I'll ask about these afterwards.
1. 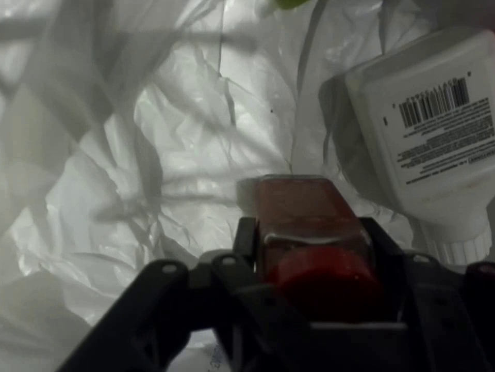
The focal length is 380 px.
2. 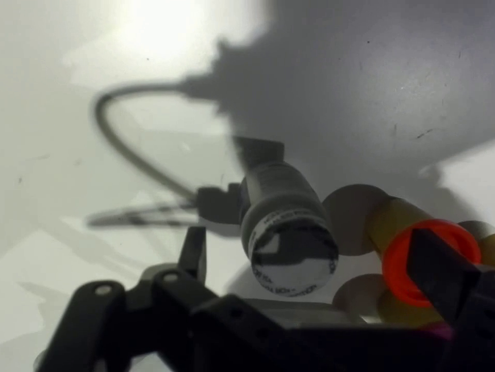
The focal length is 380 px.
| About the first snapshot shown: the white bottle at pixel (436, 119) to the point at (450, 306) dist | 9.6 cm |
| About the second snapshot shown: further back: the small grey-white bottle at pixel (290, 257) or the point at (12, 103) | the point at (12, 103) |
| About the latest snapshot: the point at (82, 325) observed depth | 9.2 cm |
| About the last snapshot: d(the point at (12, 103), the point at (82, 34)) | 6.0 cm |
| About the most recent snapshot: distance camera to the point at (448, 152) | 24.4 cm |
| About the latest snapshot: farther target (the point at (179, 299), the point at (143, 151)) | the point at (143, 151) |
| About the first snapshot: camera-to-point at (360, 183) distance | 21.1 cm |
